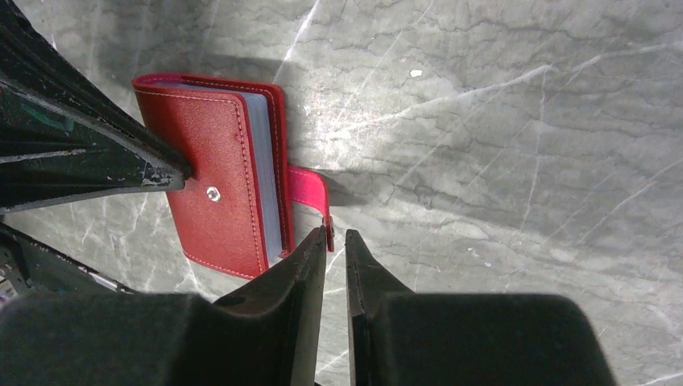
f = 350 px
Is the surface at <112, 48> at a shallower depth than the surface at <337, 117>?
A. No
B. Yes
A
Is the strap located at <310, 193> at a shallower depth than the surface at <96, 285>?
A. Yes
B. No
A
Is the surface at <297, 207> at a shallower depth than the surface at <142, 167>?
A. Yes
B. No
B
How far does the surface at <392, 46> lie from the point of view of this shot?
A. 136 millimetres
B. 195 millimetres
A
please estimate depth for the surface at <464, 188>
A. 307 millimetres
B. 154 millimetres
B
